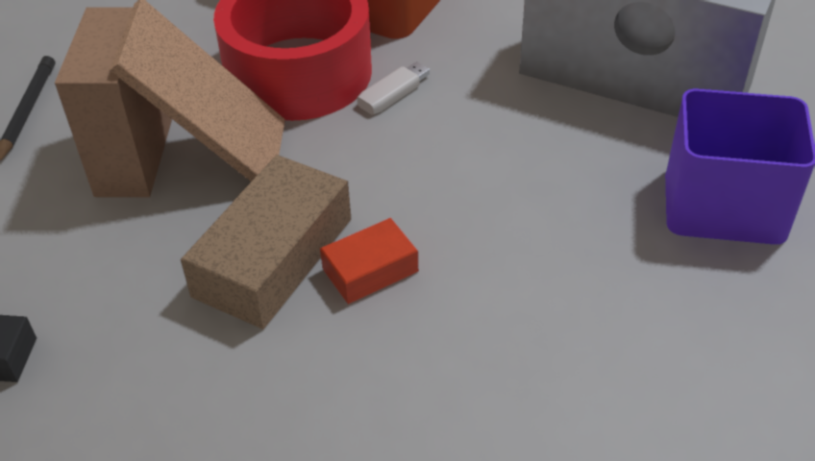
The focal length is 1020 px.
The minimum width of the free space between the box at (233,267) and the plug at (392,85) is 8.4 cm.
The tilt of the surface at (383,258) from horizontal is 2°.
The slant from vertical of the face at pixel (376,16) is 0°.
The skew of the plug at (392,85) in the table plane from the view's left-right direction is 46°.
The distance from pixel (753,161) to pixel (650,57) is 12.0 cm.
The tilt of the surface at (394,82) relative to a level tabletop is 1°.
